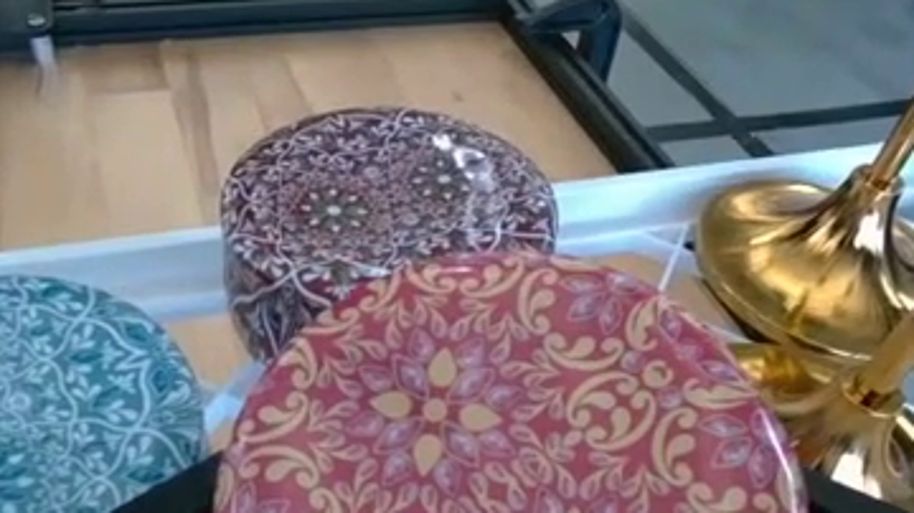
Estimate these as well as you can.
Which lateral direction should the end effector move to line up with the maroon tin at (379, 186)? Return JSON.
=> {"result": "left"}
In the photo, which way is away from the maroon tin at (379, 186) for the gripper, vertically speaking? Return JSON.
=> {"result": "down"}
